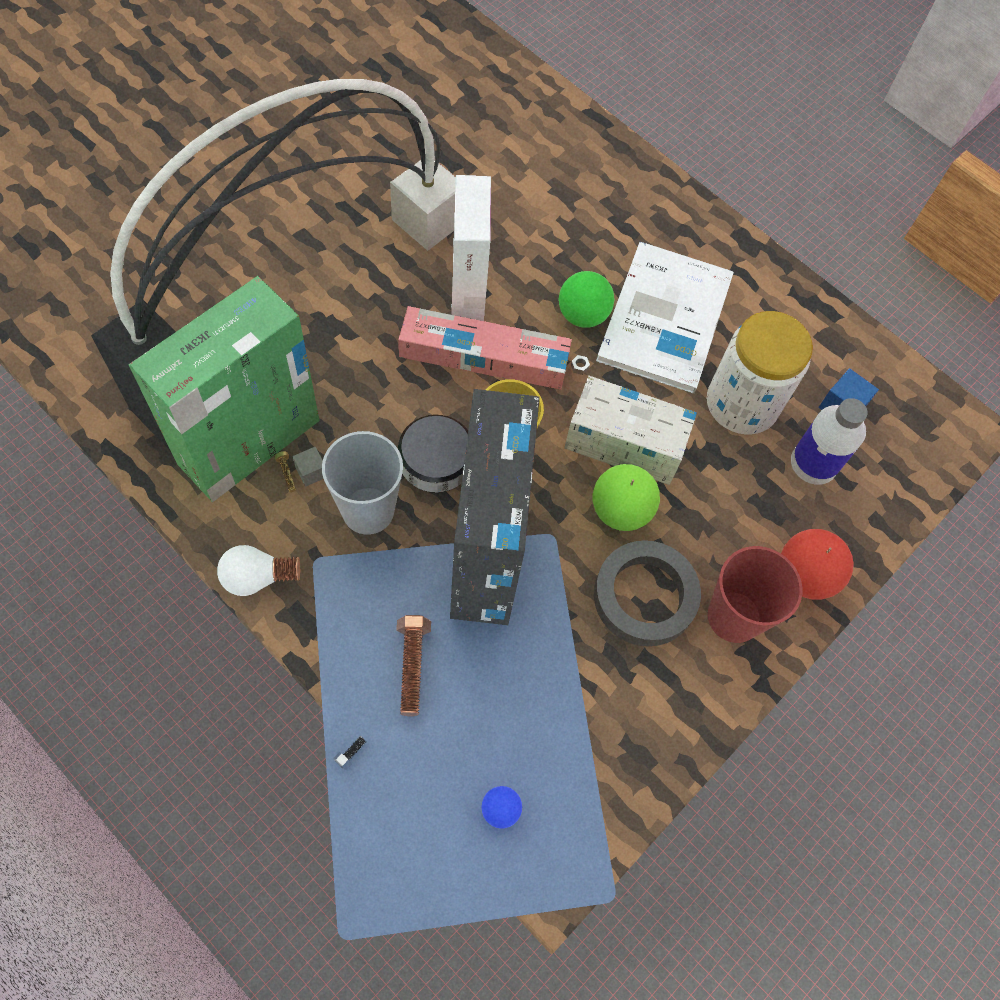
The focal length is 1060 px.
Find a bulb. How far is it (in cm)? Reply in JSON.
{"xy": [253, 570], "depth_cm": 109.6}
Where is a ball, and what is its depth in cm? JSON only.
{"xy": [586, 299], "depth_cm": 124.4}
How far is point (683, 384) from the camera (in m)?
1.265
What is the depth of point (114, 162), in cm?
136.0
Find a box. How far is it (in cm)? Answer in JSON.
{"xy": [484, 347], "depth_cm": 123.4}
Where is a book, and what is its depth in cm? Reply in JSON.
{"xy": [665, 317], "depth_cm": 129.7}
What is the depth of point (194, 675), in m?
1.902
